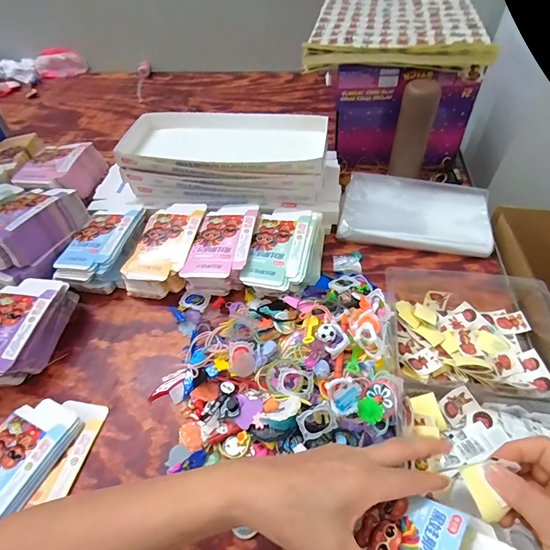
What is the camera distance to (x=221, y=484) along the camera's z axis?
0.26 m

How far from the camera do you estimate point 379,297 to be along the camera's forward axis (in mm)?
458

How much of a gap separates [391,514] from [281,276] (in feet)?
1.00

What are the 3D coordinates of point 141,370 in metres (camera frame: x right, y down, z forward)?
(-0.179, 0.129, 0.477)

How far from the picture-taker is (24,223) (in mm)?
522

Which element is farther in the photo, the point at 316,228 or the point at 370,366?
the point at 316,228

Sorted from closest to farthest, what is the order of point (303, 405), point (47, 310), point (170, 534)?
point (170, 534) → point (303, 405) → point (47, 310)

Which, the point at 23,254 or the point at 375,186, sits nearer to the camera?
the point at 23,254

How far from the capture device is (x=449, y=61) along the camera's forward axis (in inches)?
20.95

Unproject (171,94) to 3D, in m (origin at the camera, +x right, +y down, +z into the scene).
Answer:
(-0.306, -0.535, 1.031)

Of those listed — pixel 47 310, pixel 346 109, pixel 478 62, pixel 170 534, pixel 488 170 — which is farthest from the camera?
pixel 488 170

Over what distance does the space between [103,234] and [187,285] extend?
16.3cm

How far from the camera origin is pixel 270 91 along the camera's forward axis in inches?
39.27

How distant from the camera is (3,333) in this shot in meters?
0.46

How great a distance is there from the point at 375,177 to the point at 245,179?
0.25 metres

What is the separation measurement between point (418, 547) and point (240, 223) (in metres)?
0.43

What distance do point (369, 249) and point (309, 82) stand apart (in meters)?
0.71

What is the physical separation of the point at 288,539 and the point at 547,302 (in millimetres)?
423

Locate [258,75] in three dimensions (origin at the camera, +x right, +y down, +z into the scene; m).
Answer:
(-0.050, -0.616, 1.065)

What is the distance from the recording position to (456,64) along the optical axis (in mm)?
535

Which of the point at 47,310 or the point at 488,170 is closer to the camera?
the point at 47,310

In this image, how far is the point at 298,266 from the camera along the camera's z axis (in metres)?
0.51

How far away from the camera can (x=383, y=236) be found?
1.902 ft
